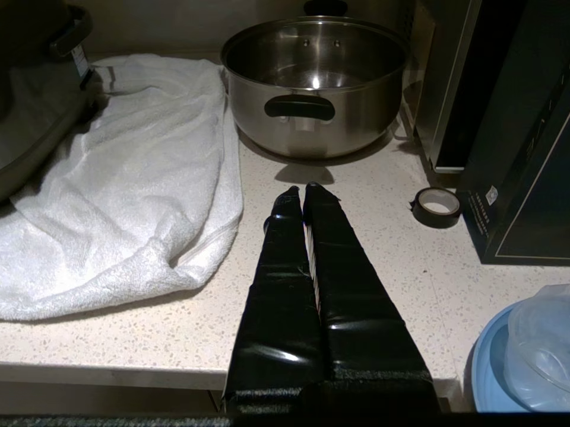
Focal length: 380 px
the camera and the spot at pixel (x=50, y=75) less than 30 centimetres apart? no
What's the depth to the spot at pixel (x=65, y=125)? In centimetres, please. ~52 centimetres
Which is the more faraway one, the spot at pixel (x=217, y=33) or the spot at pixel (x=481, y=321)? the spot at pixel (x=217, y=33)
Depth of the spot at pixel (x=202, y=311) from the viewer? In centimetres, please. ~36 centimetres
